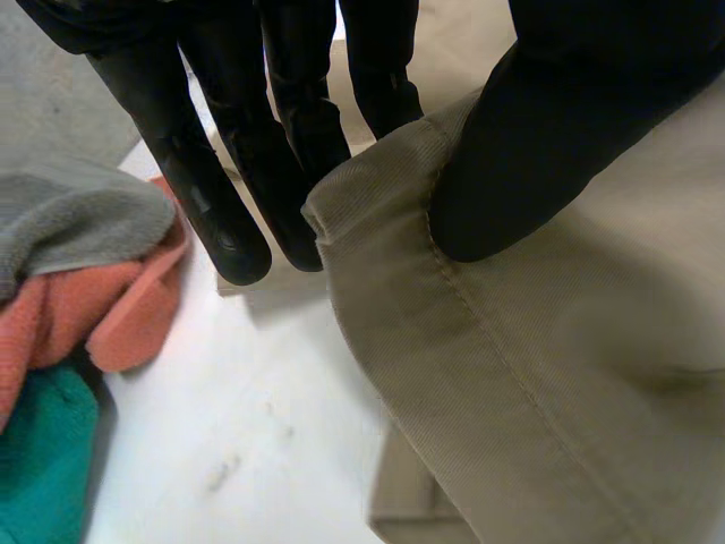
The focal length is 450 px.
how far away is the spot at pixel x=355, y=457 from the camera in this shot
about 214 millimetres
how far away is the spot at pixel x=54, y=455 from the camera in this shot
about 284 millimetres
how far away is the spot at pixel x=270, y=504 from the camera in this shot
about 222 millimetres
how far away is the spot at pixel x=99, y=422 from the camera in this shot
about 340 millimetres
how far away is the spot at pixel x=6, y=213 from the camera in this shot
about 378 millimetres
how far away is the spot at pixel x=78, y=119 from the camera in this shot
about 615 millimetres
